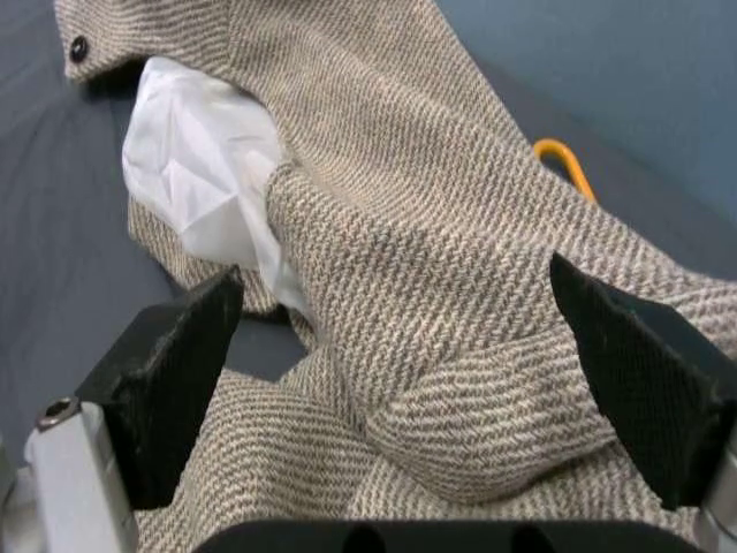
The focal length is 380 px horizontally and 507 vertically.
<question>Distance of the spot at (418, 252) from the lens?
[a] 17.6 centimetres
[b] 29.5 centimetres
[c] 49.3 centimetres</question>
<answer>a</answer>
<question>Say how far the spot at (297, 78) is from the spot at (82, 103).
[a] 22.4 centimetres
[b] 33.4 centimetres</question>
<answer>a</answer>
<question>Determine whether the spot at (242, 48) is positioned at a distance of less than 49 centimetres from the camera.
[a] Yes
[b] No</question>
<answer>a</answer>
